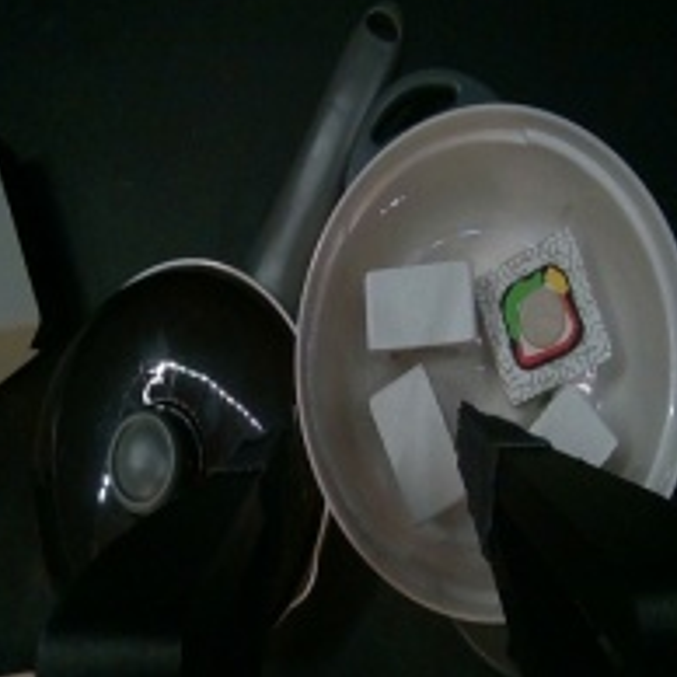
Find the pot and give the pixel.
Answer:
(151, 423)

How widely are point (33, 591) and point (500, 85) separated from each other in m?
0.243

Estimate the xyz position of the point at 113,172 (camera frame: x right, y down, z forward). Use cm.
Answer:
(-9.7, -5.3, 23.9)

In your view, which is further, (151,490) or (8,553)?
(8,553)

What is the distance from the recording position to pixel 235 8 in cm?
23.3

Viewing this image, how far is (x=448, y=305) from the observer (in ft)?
0.569

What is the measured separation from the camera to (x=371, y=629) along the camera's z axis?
0.199 meters

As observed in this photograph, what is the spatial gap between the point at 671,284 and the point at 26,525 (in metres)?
0.254

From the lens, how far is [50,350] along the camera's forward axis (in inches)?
9.35

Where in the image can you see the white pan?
(594,193)

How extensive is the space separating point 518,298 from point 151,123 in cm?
16.2

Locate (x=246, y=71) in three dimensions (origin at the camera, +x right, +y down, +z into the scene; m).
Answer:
(-0.038, -0.082, 0.230)

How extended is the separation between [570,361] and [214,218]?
0.140 m

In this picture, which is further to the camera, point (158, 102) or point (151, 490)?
point (158, 102)

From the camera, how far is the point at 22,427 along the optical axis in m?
0.239

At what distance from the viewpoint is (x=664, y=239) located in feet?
0.514

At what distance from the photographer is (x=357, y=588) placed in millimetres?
201

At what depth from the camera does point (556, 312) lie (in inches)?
6.76
